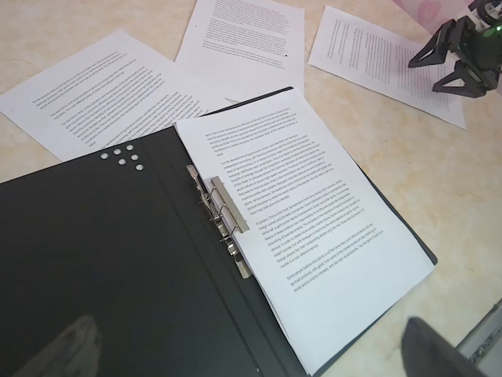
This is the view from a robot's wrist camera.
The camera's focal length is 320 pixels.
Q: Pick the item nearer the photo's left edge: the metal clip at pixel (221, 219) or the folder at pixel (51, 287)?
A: the folder
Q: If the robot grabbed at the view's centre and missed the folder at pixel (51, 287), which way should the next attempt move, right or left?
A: left
